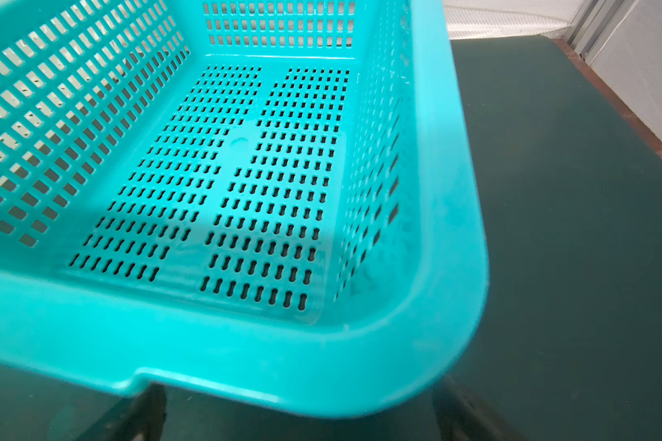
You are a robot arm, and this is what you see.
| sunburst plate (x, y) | sunburst plate not found |
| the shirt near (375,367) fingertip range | not in this picture |
